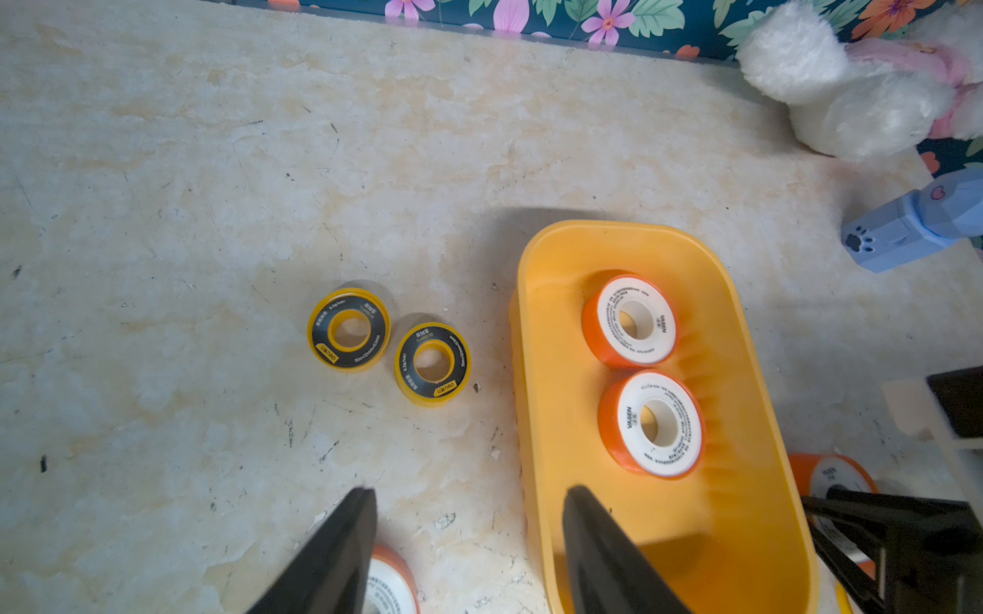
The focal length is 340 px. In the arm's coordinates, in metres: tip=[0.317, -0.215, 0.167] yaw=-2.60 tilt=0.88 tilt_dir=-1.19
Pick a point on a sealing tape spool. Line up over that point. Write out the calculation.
Sealing tape spool: at (663, 453)
Going straight down, the gripper lands at: (437, 476)
Gap right in the image ≈ 0.153 m
Gap up in the image ≈ 0.013 m
Image right, in the arm's axes = (cos(yaw), sin(yaw)) = (cos(-2.60), sin(-2.60)) = (-0.857, -0.516)
Image up, in the arm's axes = (-sin(yaw), cos(yaw)) = (0.516, -0.857)
Move = gap right × image right + gap up × image up = 0.153 × (-0.857, -0.516) + 0.013 × (0.516, -0.857) = (-0.124, -0.090) m
Target = tip + move = (0.317, -0.215) + (-0.124, -0.090) = (0.193, -0.305) m
Length of the move = √((-0.124)² + (-0.090)²) = 0.153 m
Lined up before the move (within 0.02 m)? 0.153 ≥ 0.02, so no
